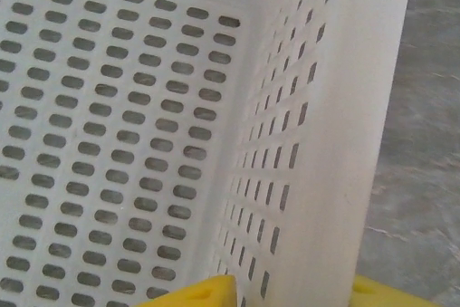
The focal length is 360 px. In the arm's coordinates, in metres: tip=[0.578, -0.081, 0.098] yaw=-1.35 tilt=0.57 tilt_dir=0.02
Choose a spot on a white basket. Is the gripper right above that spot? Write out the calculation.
White basket: pixel (192, 91)
Spot straight below the gripper: (284, 289)
Offset right in the picture ≈ -0.036 m
Offset up in the picture ≈ 0.077 m
Picture right, in the arm's axes = (cos(yaw), sin(yaw)) = (cos(-1.35), sin(-1.35)) = (0.219, -0.976)
Picture up, in the arm's axes = (-sin(yaw), cos(yaw)) = (0.976, 0.219)
Move = offset right · picture right + offset up · picture up = -0.036 · (0.219, -0.976) + 0.077 · (0.976, 0.219) = (0.067, 0.052) m
Goal = tip + move = (0.578, -0.081) + (0.067, 0.052) = (0.645, -0.029) m
Distance to move = √(0.067² + 0.052²) = 0.085 m
Lined up (within 0.02 m)? 0.085 ≥ 0.02, so no
